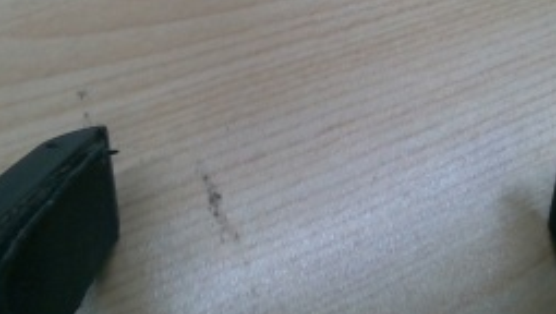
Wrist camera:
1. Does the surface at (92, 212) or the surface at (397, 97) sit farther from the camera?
the surface at (397, 97)
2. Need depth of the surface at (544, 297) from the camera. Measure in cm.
9.4 cm
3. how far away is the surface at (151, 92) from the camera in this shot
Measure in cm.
11.5 cm
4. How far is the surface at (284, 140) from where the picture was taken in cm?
10.9 cm
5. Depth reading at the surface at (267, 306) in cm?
9.5 cm
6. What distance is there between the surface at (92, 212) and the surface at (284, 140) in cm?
4.6 cm
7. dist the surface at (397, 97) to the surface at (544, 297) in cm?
5.1 cm
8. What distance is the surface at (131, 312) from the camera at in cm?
9.6 cm
